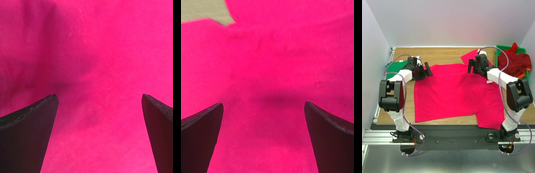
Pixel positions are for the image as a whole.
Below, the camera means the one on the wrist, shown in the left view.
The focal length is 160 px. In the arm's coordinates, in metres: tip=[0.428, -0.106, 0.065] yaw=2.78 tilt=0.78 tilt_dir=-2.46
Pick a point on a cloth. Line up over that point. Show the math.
Cloth: at (108, 50)
Where the gripper would land: (83, 85)
Error right in the picture: about 0.033 m
Error up in the picture: about 0.042 m
Picture right, in the arm's axes = (cos(yaw), sin(yaw)) = (cos(2.78), sin(2.78)) = (-0.935, 0.354)
Picture up, in the arm's axes = (-sin(yaw), cos(yaw)) = (-0.354, -0.935)
Move = error right * picture right + error up * picture up = 0.033 * (-0.935, 0.354) + 0.042 * (-0.354, -0.935) = (-0.046, -0.028) m
Goal = tip + move = (0.428, -0.106) + (-0.046, -0.028) = (0.382, -0.134) m
Length of the move = sqrt((-0.046)^2 + (-0.028)^2) = 0.054 m
Lined up already (within 0.02 m)? 0.054 >= 0.02, so no
